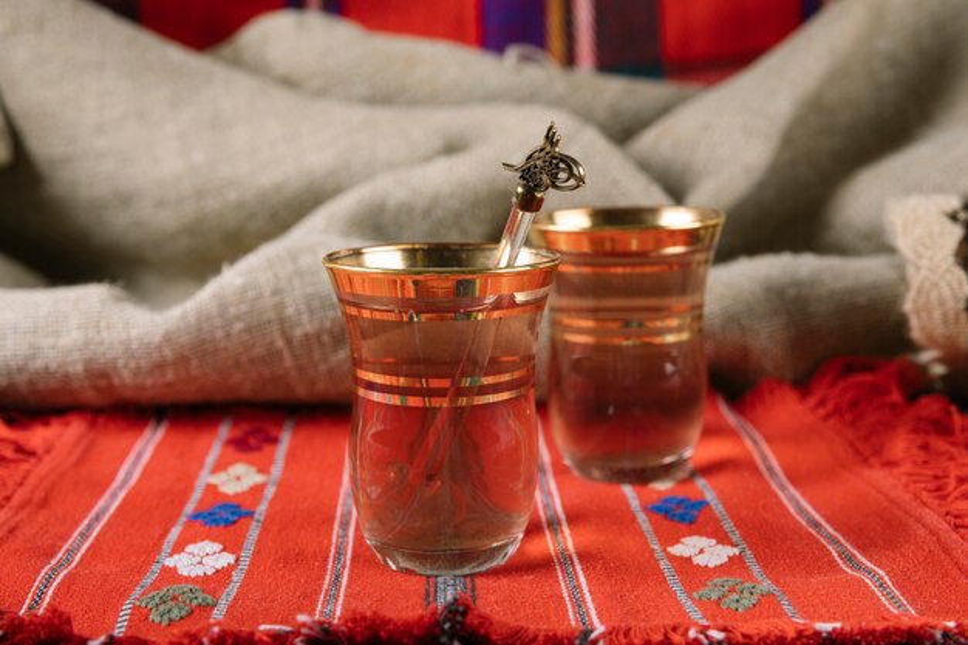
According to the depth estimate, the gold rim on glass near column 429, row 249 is 21 inches from the camera.
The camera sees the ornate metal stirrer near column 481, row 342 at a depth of 19 inches.
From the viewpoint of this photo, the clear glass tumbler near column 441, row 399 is 19 inches away.
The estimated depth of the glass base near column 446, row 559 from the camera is 20 inches.
